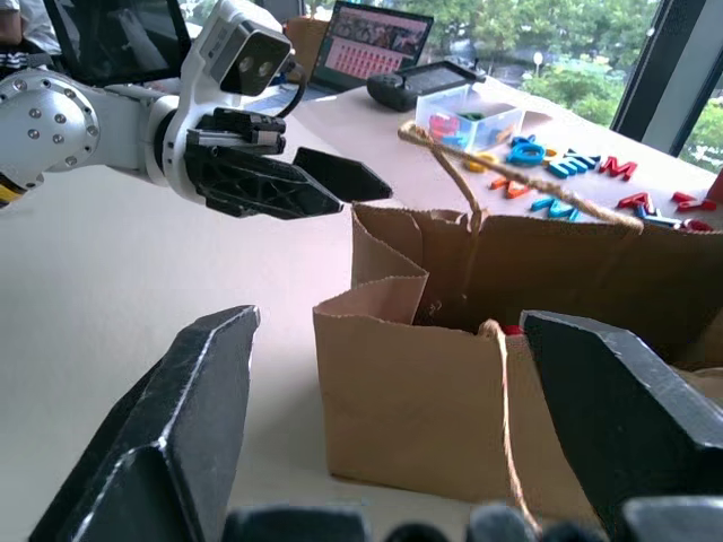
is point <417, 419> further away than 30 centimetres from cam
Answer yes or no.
no
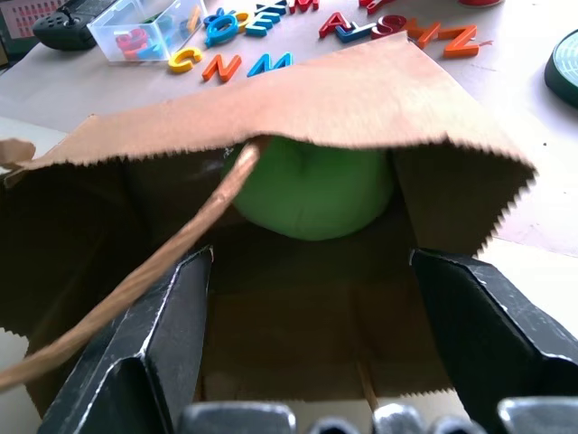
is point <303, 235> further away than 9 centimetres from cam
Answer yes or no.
yes
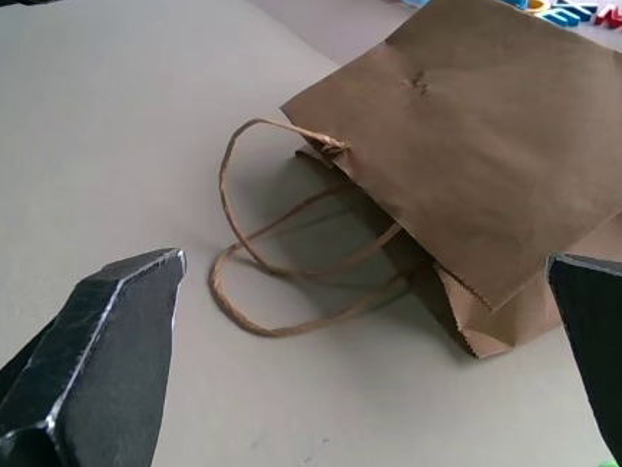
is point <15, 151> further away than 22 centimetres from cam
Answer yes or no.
yes
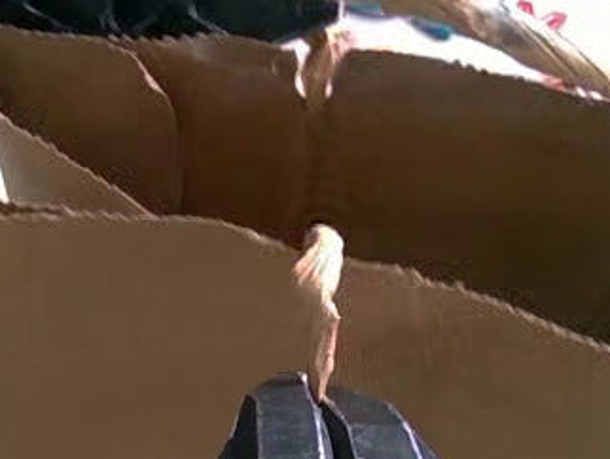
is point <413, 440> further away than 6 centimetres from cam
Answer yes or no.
yes
